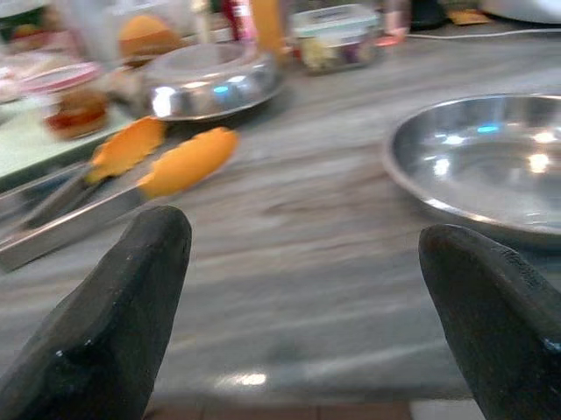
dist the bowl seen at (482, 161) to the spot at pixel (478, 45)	29 cm
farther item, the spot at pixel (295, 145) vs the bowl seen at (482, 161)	The spot at pixel (295, 145)
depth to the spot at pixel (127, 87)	43 cm
